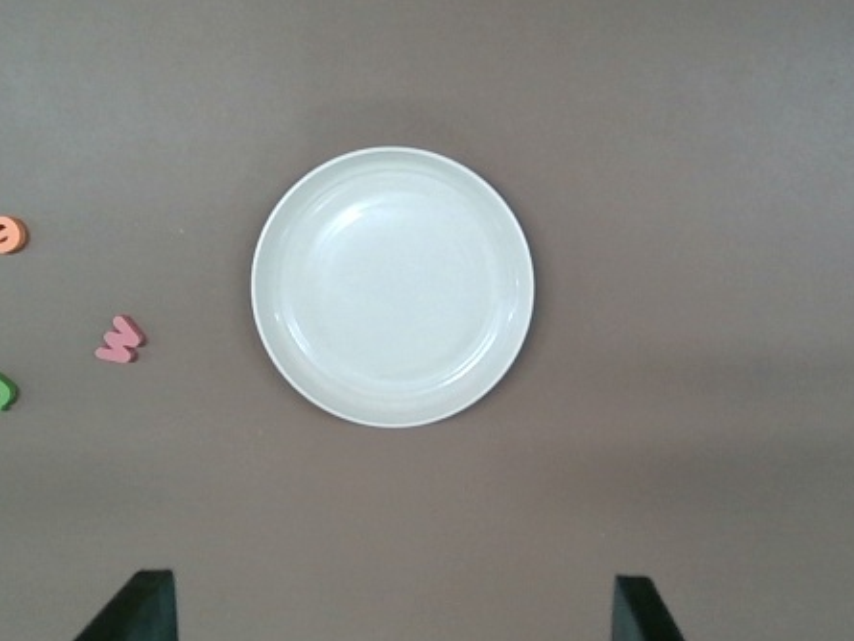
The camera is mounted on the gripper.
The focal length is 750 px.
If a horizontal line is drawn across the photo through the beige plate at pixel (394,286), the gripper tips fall below it.
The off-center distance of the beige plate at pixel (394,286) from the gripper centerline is 26 mm left.
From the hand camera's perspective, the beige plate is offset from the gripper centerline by 41 mm up.
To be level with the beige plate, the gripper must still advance 385 mm.
